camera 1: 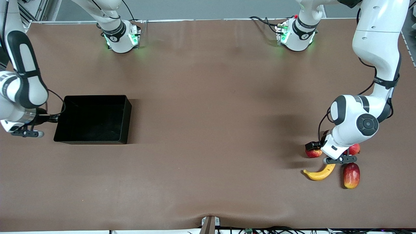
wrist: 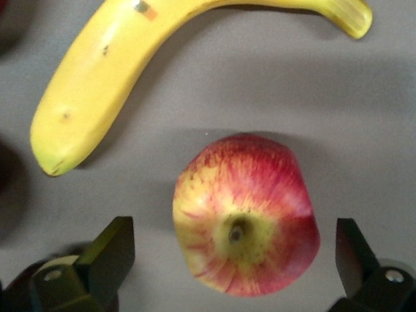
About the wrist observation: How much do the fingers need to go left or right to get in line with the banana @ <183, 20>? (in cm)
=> 2.5 centimetres left
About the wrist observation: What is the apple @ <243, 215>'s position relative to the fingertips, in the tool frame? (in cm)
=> 0.5 centimetres right, 1.9 centimetres up, 1.9 centimetres back
